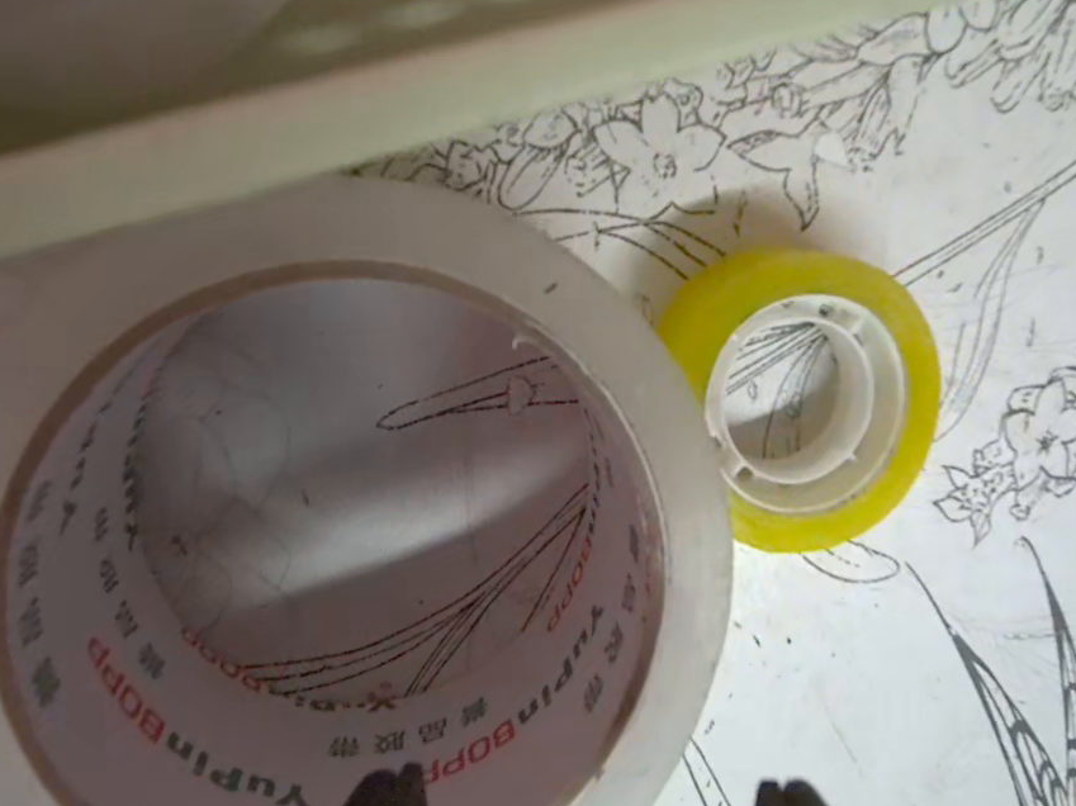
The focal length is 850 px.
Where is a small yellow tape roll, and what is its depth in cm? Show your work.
Position in the image: (764, 289)
Edge pixels: (763, 250), (868, 527)
Size in pixels = √((868 − 763)² + (527 − 250)²) = 296 px
Physical size ≈ 4.9 cm
Distance from the camera = focal length × physical size / size in pixels = 850 × 4.9 / 296 = 14.1 cm
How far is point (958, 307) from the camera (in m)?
0.164
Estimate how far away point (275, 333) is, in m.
0.142
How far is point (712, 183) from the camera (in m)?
0.151
